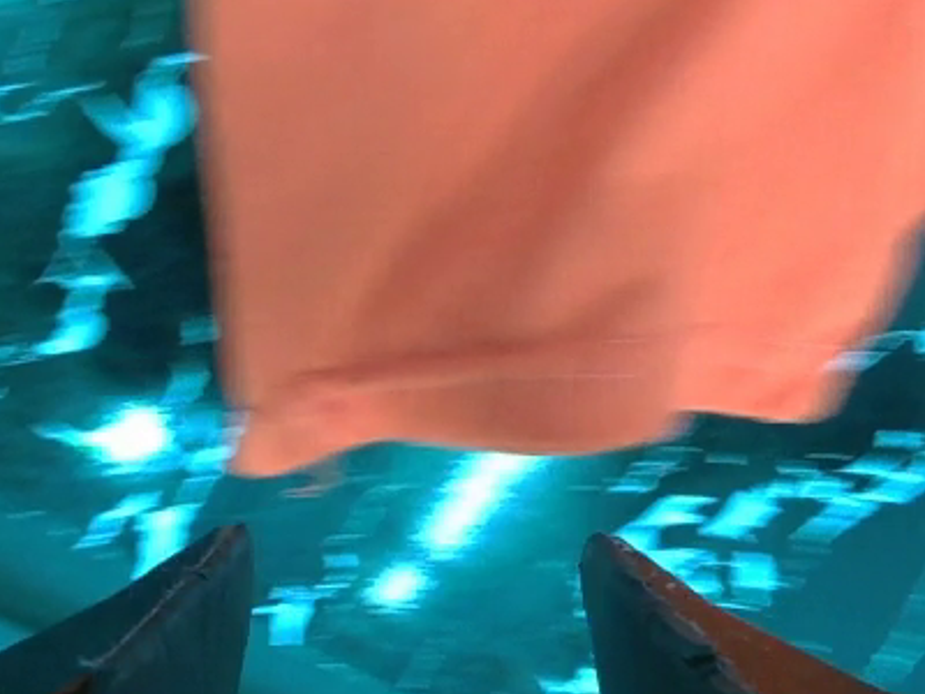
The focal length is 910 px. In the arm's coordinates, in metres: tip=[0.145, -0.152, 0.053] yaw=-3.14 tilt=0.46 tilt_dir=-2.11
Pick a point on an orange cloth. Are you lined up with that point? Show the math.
Orange cloth: pixel (576, 156)
Spot straight below the gripper: (373, 453)
Error right in the picture ≈ 0.037 m
Error up in the picture ≈ 0.057 m
Picture right, in the arm's axes = (cos(yaw), sin(yaw)) = (cos(-3.14), sin(-3.14)) = (-1.000, -0.002)
Picture up, in the arm's axes = (-sin(yaw), cos(yaw)) = (0.002, -1.000)
Move = error right · picture right + error up · picture up = 0.037 · (-1.000, -0.002) + 0.057 · (0.002, -1.000) = (-0.037, -0.057) m
Goal = tip + move = (0.145, -0.152) + (-0.037, -0.057) = (0.108, -0.209) m
Distance to move = √((-0.037)² + (-0.057)²) = 0.068 m
Lined up (within 0.02 m)? 0.068 ≥ 0.02, so no
